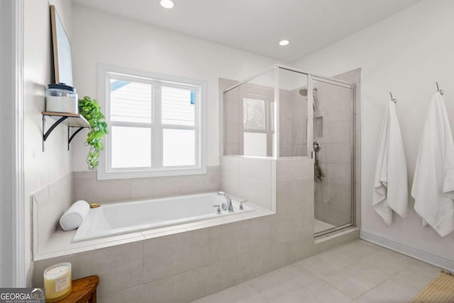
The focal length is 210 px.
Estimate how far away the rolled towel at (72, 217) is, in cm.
165.9
